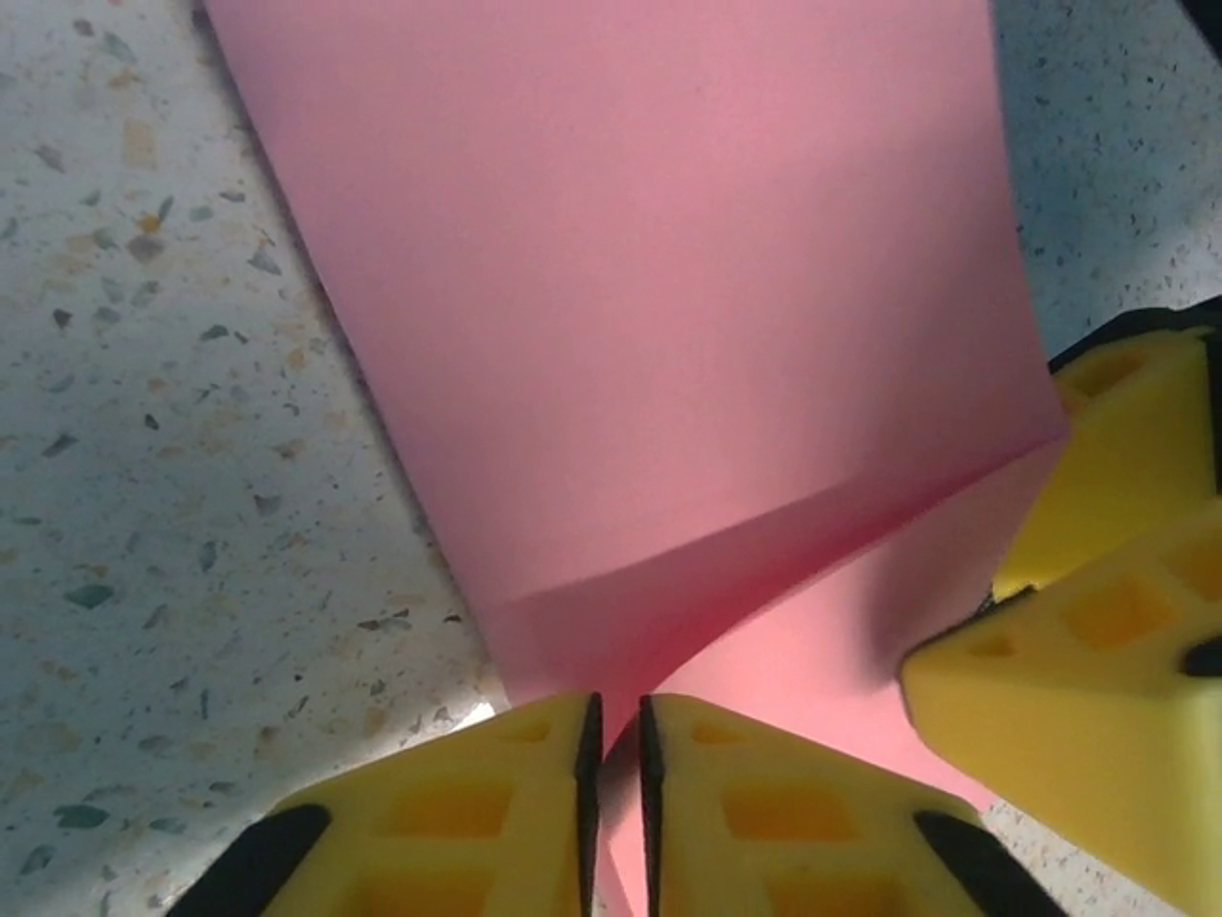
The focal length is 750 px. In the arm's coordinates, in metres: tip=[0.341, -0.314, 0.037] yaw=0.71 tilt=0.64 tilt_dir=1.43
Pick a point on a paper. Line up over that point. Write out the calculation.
Paper: pixel (669, 266)
Spot straight below the gripper: (547, 672)
Error right in the picture ≈ 0.020 m
Error up in the picture ≈ 0.062 m
Picture right, in the arm's axes = (cos(yaw), sin(yaw)) = (cos(0.71), sin(0.71)) = (0.758, 0.652)
Picture up, in the arm's axes = (-sin(yaw), cos(yaw)) = (-0.652, 0.758)
Move = error right · picture right + error up · picture up = 0.020 · (0.758, 0.652) + 0.062 · (-0.652, 0.758) = (-0.025, 0.060) m
Goal = tip + move = (0.341, -0.314) + (-0.025, 0.060) = (0.316, -0.254) m
Distance to move = √((-0.025)² + 0.060²) = 0.065 m
Already lined up (within 0.02 m)? 0.065 ≥ 0.02, so no
